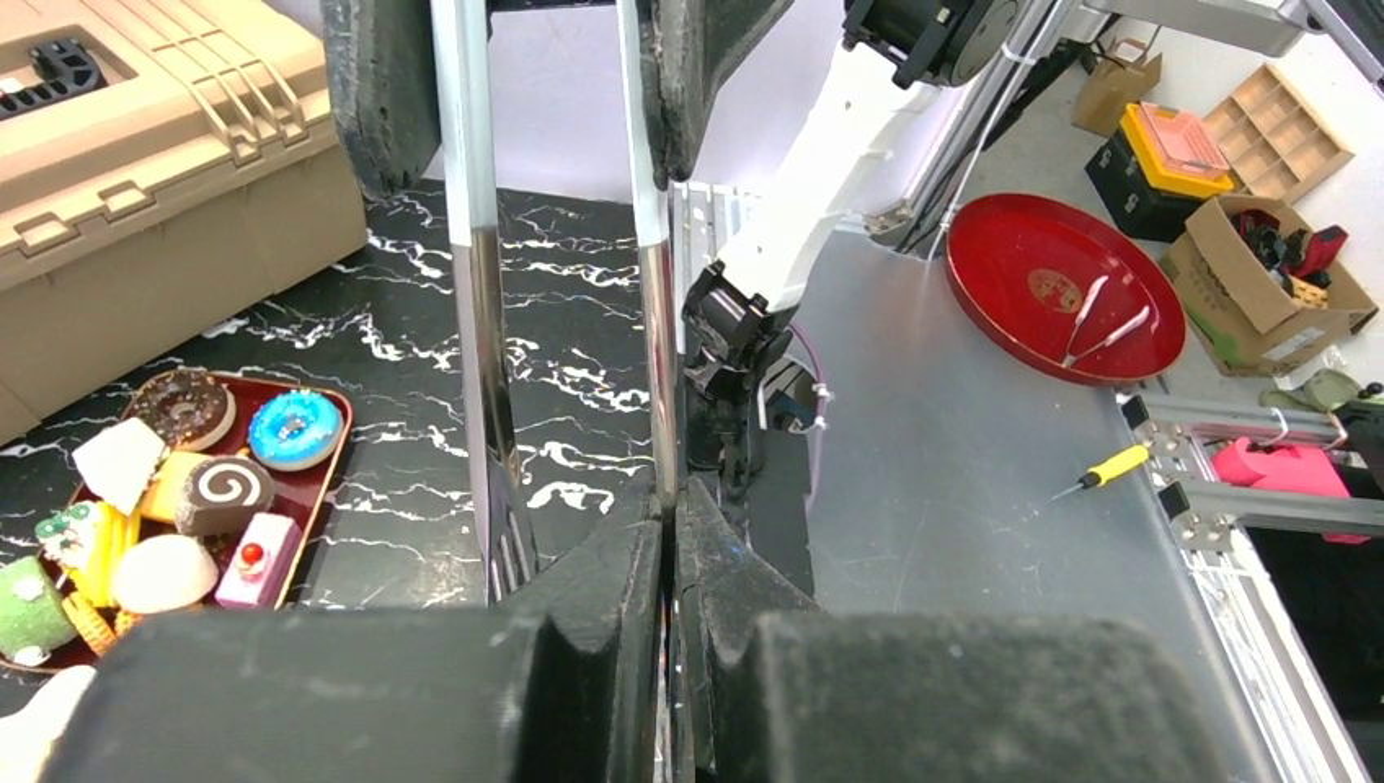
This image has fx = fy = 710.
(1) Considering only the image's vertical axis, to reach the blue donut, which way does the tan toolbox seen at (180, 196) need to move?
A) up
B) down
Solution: B
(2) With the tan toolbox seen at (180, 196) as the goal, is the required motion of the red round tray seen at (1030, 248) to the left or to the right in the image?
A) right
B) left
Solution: B
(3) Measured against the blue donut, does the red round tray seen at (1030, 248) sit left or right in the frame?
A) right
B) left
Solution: A
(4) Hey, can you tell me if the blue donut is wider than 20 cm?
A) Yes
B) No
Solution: B
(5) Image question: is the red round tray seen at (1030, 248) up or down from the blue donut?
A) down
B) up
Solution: B
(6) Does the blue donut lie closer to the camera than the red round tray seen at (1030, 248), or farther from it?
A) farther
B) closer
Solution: B
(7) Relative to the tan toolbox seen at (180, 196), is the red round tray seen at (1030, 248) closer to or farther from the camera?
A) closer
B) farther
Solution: B
